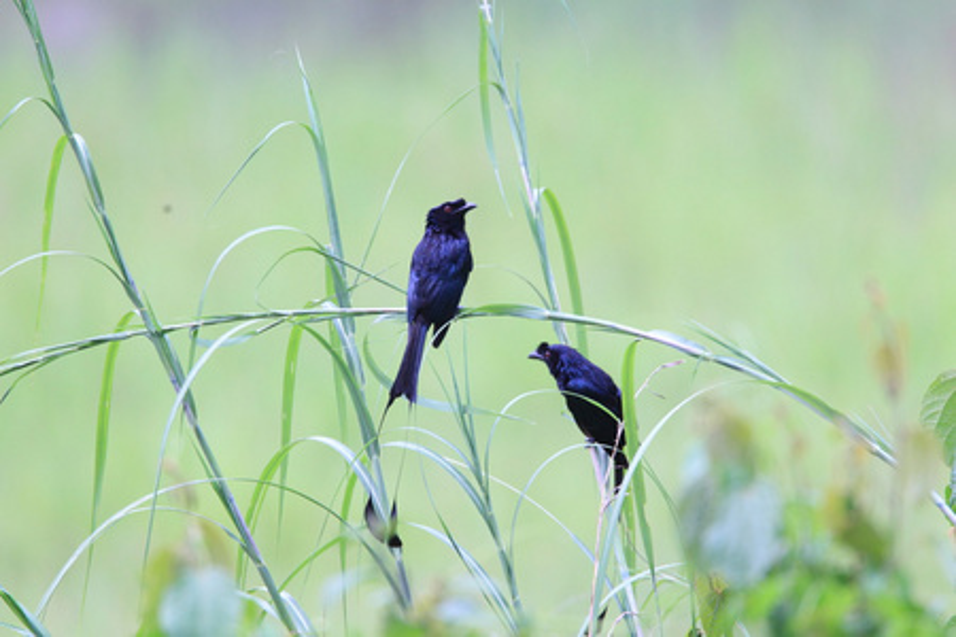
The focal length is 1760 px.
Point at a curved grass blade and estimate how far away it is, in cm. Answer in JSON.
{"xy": [49, 217], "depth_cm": 215.8}
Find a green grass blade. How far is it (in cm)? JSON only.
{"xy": [105, 417], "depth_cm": 207.6}
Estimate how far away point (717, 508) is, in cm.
136.4
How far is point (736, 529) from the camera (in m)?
1.348
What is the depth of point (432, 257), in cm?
267.4
